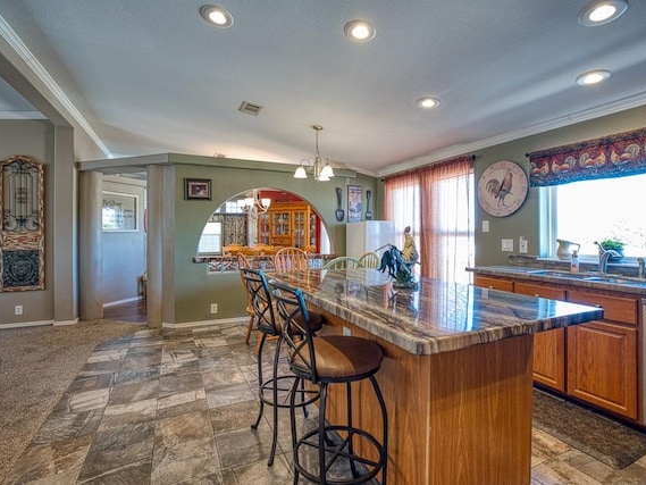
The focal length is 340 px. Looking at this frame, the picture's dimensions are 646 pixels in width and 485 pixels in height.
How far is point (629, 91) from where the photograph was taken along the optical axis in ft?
8.12

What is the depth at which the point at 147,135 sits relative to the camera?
209 inches

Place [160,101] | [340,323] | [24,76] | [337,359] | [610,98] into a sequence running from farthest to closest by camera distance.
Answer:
[160,101], [24,76], [610,98], [340,323], [337,359]

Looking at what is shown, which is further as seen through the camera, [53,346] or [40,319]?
[40,319]

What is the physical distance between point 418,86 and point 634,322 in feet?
7.06

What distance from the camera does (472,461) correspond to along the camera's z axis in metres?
1.32

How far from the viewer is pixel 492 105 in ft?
9.47

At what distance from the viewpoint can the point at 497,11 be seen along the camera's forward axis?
1825 mm

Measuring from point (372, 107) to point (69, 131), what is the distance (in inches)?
156

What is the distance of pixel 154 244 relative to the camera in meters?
4.36

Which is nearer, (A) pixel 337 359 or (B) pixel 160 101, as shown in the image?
(A) pixel 337 359

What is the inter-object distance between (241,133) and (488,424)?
4325mm

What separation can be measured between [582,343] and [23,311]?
5.96 m

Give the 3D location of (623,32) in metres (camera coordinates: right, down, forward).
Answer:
(1.65, -1.15, 1.87)

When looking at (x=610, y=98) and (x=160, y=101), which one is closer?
(x=610, y=98)

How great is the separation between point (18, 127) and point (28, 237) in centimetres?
142

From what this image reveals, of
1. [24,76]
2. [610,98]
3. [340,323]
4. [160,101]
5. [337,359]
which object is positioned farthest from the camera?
[160,101]

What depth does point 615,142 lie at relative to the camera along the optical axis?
2.63m

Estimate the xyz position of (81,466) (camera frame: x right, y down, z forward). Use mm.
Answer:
(-1251, 1157, 1764)

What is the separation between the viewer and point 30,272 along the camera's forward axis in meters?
4.39

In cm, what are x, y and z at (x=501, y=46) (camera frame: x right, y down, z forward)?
(109, -120, 209)

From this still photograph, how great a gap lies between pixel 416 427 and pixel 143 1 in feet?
9.31

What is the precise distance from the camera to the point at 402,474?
142 centimetres
